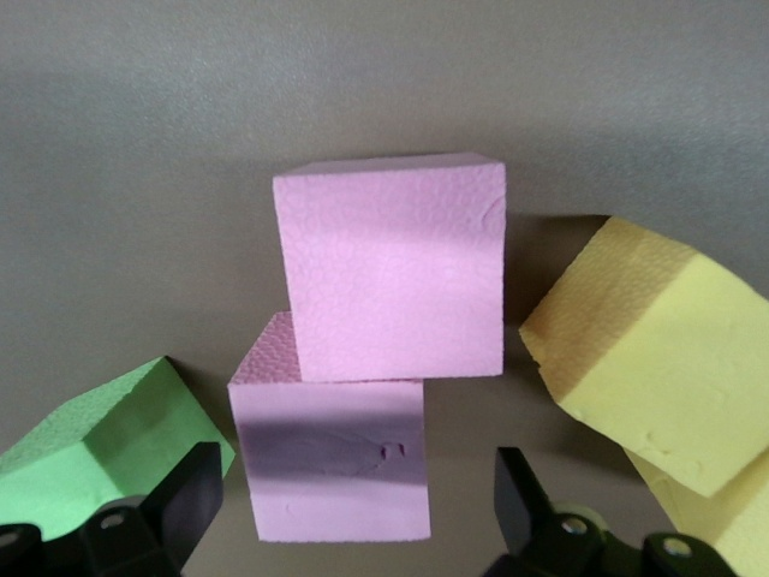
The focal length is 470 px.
1. how much do we translate the arm in the plane perpendicular to the gripper's axis to target the pink block seen at <331, 462>
I need it in centimetres. Positive means right and down.
(-0.8, -0.9)
2. how much do we translate the arm in the plane perpendicular to the gripper's axis to target the yellow block seen at <655, 343>
I need it in centimetres. Use signs: + is right and down.
(8.7, -5.1)
3. how much do we translate the arm in the plane perpendicular to the gripper's axis to target the green block seen at <97, 439>
I need it in centimetres. Count right and down as positive.
(-9.2, -1.1)
